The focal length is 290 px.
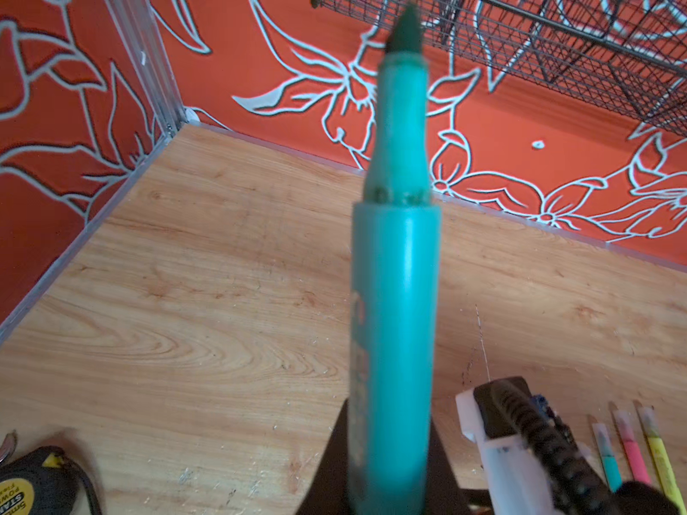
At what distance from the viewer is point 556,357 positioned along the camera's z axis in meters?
0.41

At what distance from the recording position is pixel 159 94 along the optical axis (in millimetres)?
514

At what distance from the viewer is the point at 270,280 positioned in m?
0.41

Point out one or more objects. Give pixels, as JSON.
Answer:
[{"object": "uncapped teal pen", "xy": [395, 312]}]

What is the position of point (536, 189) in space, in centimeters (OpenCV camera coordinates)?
(36.7, -12.0, 50.6)

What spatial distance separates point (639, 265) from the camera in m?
0.52

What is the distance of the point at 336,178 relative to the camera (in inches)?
20.54

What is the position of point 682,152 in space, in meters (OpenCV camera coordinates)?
(0.535, -0.154, 0.389)

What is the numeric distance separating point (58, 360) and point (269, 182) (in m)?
0.32

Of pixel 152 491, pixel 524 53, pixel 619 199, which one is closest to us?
pixel 152 491

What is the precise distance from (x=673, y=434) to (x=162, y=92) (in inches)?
36.58

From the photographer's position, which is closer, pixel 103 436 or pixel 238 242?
pixel 103 436

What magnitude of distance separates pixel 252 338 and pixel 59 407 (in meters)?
0.18

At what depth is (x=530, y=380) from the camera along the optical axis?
15.21 inches

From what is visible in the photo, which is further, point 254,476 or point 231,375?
point 231,375

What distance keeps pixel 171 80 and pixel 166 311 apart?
36.2 centimetres

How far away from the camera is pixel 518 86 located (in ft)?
1.25

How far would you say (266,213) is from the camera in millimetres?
467
